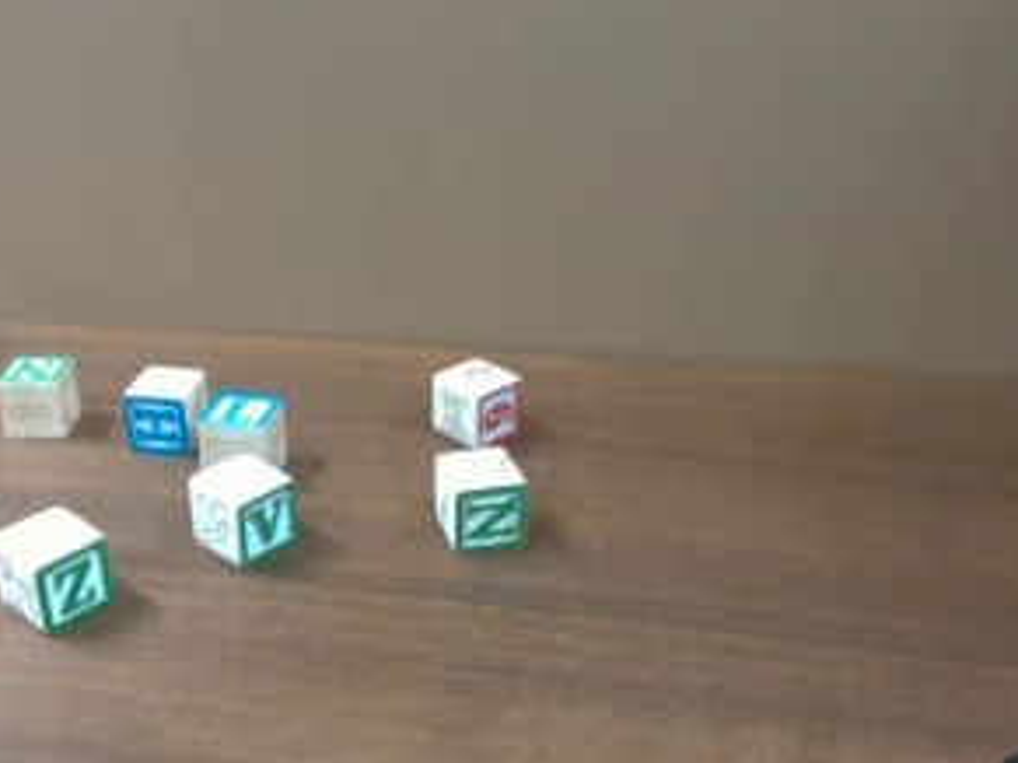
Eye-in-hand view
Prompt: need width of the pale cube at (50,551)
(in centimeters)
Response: 4.1

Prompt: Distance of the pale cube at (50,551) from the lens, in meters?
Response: 0.405

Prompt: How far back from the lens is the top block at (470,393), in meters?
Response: 0.526

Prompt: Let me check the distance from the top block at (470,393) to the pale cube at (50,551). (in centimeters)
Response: 20.3

